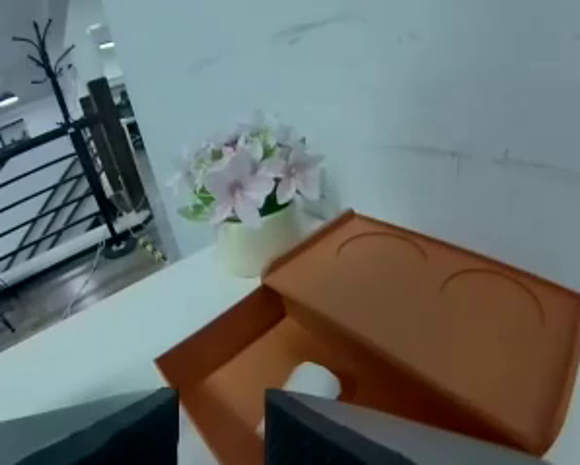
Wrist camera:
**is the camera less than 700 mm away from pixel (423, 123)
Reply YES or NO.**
YES.

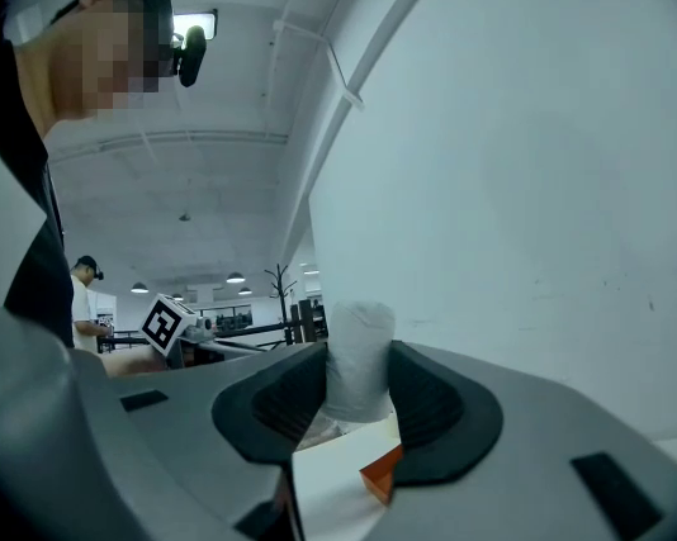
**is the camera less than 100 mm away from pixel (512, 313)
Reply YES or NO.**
NO.

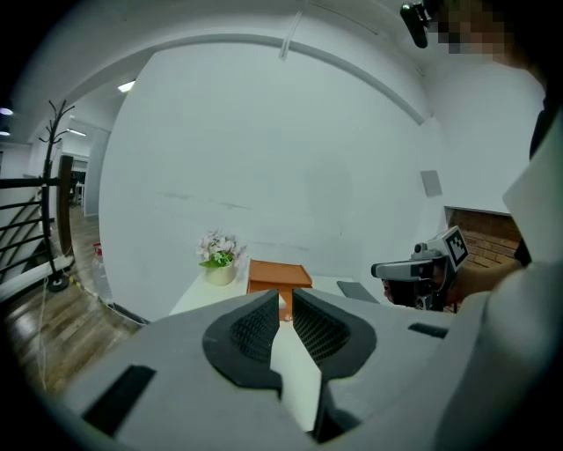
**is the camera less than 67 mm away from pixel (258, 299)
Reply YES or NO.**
NO.

